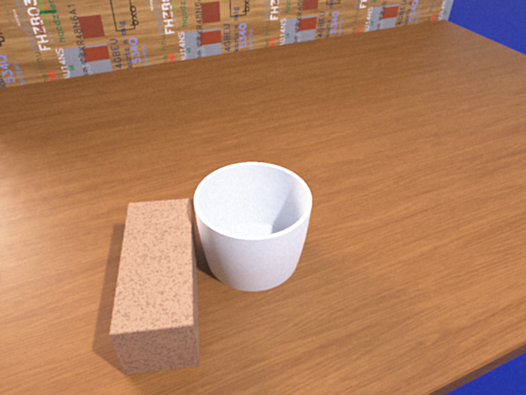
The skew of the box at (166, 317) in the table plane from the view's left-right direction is 82 degrees.
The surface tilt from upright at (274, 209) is 7 degrees.
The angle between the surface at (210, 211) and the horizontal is 85 degrees.
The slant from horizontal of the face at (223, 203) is 85 degrees.
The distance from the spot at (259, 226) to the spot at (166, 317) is 0.188 metres.
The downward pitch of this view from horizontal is 40 degrees.
